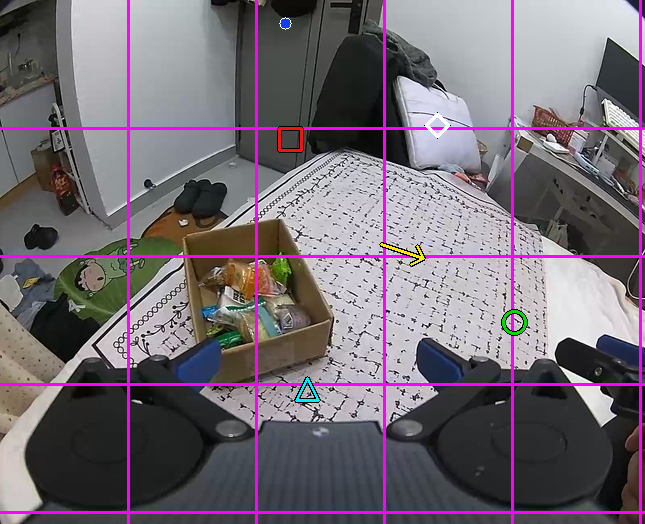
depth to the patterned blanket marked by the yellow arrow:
55.3 cm
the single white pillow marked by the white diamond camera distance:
77.2 cm
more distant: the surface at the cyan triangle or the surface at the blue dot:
the surface at the blue dot
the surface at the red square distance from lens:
149.9 cm
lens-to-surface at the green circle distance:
45.0 cm
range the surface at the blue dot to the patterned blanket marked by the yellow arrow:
133.1 cm
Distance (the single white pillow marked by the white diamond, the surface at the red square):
92.7 cm
